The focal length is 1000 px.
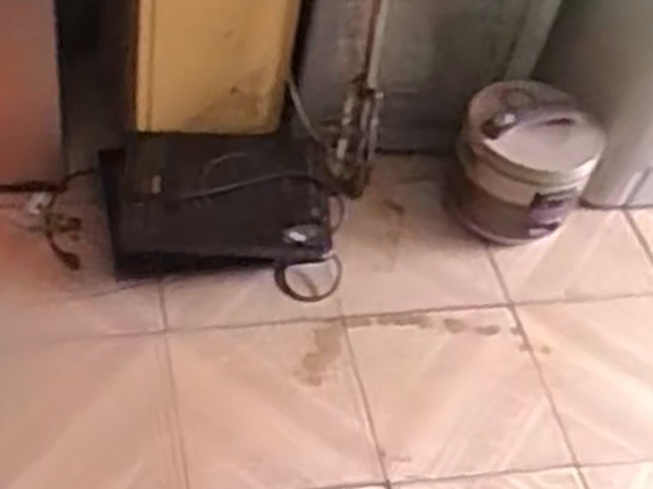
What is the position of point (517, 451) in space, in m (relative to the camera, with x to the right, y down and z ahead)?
(0.271, 0.301, 1.529)

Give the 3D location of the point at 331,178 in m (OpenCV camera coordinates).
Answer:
(0.006, -0.105, 1.607)

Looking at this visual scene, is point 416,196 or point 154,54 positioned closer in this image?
point 154,54

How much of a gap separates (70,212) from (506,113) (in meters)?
0.69

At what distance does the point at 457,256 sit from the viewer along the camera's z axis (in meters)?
1.68

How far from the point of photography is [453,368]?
5.195ft

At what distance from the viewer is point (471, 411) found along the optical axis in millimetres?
1550

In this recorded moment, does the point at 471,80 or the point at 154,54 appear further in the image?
the point at 471,80

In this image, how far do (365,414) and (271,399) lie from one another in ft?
0.46

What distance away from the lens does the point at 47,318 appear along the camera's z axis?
1.50m

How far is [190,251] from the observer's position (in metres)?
1.53

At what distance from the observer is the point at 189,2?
1.42 m

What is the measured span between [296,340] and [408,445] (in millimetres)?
225

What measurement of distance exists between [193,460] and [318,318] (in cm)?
29.4

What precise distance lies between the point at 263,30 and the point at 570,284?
0.64 m

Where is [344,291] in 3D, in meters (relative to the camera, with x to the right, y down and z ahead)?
(0.024, 0.073, 1.598)

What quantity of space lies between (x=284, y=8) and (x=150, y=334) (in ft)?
1.74

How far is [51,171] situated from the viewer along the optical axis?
1.57 metres

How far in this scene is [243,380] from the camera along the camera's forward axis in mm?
1518

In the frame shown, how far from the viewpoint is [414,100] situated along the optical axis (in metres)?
1.70
